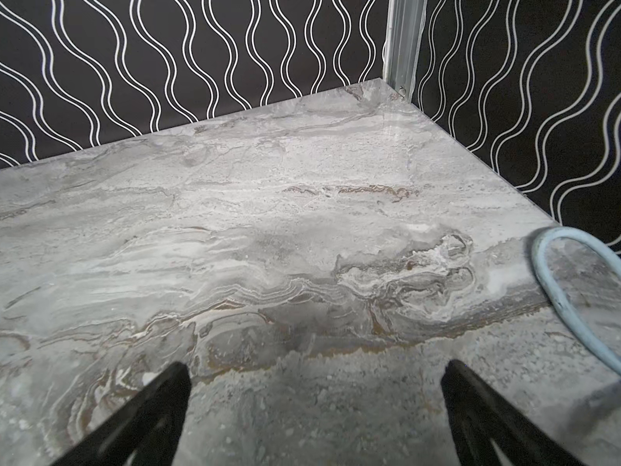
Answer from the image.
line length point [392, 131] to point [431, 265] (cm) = 18.4
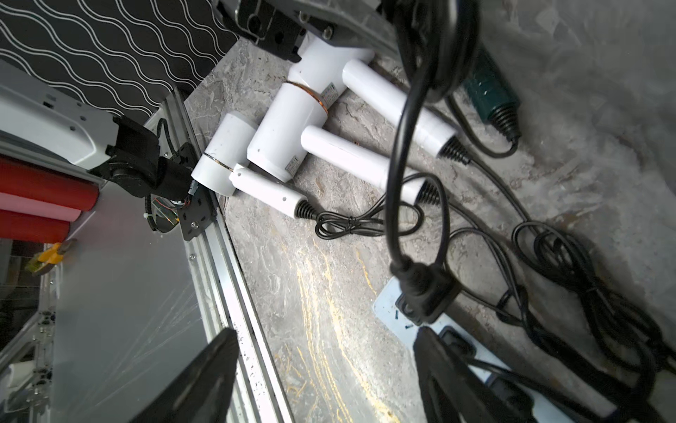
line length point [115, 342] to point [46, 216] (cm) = 38.5
